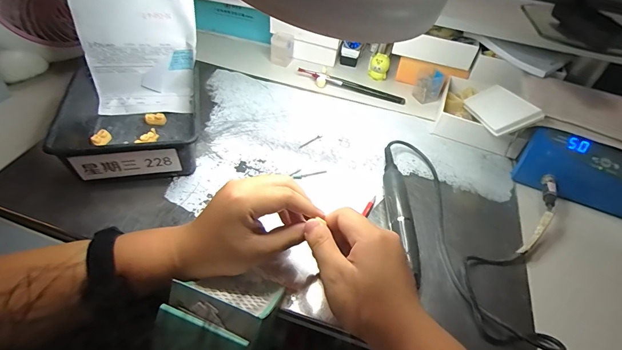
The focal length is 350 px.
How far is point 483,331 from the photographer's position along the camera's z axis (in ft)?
1.10

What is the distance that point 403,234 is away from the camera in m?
0.39

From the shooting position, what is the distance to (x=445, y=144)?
0.53m

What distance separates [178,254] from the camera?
305mm

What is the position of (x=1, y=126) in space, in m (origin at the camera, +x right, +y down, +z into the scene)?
(-0.482, -0.076, 0.544)

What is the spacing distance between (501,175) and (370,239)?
0.32 metres

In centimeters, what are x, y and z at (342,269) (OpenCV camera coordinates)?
(2.5, 7.5, 27.6)

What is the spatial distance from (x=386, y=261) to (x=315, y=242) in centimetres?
6.2

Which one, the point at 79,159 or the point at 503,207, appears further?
the point at 503,207

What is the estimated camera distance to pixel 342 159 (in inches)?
19.40

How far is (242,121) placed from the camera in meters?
0.53

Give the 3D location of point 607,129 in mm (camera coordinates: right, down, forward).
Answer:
(376, -58, 444)

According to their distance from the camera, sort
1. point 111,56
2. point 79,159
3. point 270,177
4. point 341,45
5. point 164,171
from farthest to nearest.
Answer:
point 341,45
point 111,56
point 164,171
point 79,159
point 270,177

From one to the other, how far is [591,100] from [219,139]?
0.53 metres

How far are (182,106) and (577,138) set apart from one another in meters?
0.54

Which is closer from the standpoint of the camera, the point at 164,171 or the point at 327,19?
the point at 327,19

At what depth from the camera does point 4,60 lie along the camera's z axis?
0.46m

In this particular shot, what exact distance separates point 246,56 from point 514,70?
1.692ft

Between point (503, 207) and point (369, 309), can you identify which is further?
point (503, 207)

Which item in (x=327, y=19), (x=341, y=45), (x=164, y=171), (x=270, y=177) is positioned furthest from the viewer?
(x=341, y=45)

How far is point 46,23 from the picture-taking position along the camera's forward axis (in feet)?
1.86

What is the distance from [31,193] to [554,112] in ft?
2.09

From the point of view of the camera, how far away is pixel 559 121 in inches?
17.96
